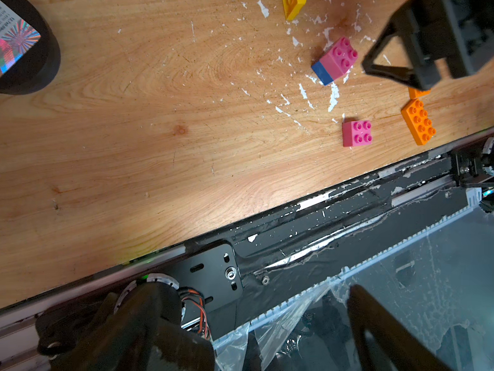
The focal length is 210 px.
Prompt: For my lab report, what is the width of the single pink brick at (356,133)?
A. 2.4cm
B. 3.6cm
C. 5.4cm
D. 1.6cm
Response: B.

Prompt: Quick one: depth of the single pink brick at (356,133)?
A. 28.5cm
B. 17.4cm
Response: A.

